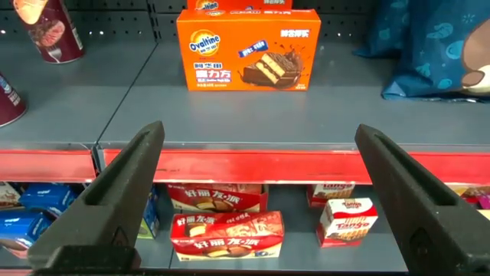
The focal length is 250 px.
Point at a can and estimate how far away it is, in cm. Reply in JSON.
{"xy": [43, 14], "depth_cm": 38.3}
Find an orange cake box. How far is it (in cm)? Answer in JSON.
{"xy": [247, 48], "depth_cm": 33.7}
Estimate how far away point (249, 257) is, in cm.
58.2
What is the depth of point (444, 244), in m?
0.068
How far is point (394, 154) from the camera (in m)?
0.101
